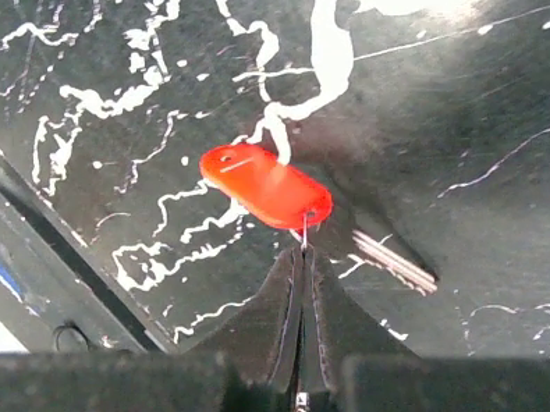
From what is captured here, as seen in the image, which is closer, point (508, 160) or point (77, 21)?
point (508, 160)

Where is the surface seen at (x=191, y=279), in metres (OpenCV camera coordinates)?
(-0.036, 0.032, 0.241)

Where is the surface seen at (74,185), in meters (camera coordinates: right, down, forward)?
(-0.088, -0.009, 0.247)

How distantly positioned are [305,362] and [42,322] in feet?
1.02

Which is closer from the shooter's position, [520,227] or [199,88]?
[520,227]

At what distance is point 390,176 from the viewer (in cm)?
16.0

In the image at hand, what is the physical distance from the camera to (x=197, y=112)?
0.608 feet

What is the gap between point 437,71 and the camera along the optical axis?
0.14 meters

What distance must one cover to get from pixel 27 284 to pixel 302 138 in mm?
236

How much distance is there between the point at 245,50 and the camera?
16.2 centimetres

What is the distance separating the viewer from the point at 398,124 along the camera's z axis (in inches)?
5.86

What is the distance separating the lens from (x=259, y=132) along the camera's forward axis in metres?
0.18

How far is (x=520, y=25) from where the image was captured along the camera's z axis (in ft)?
0.39

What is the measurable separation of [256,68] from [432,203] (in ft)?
0.21

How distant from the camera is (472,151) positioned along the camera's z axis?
5.58 inches

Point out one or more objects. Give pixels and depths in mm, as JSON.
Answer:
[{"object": "red-headed key", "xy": [265, 187], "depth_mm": 158}]

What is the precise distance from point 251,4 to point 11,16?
0.353 feet

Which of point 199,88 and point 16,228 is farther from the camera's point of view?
point 16,228
